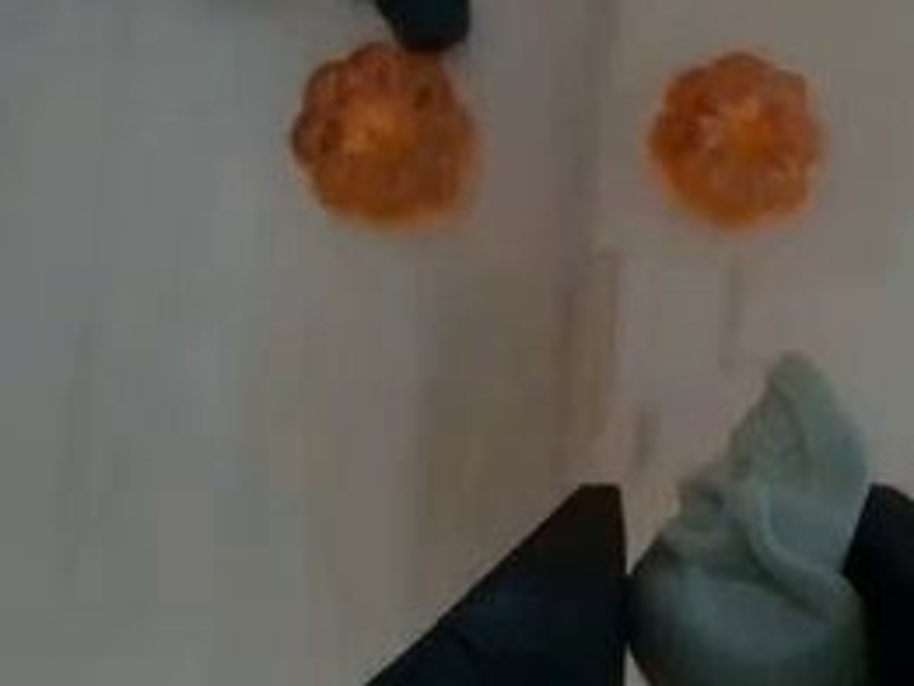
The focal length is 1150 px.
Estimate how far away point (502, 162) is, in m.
0.154
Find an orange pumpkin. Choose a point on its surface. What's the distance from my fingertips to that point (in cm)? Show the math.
Where the fingertips would meet: at (718, 538), depth ≈ 10.9 cm
Orange pumpkin: at (383, 127), depth ≈ 14.8 cm
Ahead = object depth - fingertip depth = 14.8 - 10.9 = 3.9 cm
Right of the fingertips ≈ -3.9 cm
Down from the fingertips ≈ -4.6 cm
Distance = √(ahead² + right² + down²) = √(3.9² + (-3.9)² + (-4.6)²) = 7.2 cm
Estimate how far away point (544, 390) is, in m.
0.156
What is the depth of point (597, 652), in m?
0.081
